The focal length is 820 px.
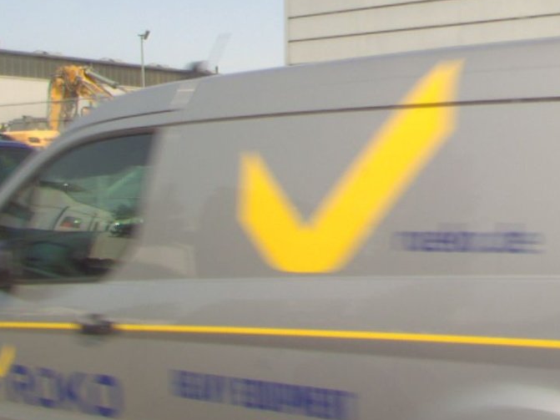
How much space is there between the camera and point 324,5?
19.5 metres

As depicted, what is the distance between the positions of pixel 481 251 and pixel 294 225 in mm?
654

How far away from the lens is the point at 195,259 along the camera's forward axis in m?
2.78

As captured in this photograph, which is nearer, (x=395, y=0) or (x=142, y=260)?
(x=142, y=260)

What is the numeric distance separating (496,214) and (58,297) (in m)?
1.85

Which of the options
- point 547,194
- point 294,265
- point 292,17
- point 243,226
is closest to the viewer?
point 547,194

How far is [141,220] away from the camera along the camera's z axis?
2.93 meters

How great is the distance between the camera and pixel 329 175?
243 cm

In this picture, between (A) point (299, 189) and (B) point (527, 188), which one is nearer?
(B) point (527, 188)

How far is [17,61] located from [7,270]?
54.8m

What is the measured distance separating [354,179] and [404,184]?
0.17 meters

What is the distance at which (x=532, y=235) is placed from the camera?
199 cm

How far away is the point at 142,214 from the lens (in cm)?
292

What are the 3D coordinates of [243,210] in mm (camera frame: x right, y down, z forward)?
(-109, 2, 2676)

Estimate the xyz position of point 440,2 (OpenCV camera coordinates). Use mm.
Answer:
(3445, -4309, 17329)

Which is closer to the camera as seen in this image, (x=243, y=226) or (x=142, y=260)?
(x=243, y=226)

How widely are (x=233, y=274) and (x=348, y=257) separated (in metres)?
0.45

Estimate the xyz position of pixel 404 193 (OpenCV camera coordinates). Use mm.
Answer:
(343, -45, 2259)

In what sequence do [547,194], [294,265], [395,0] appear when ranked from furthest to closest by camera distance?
[395,0]
[294,265]
[547,194]

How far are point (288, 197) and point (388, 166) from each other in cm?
36

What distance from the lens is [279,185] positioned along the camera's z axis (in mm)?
2577

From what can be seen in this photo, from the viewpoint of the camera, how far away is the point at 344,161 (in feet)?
7.90

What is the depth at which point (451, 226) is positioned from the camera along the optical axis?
213cm
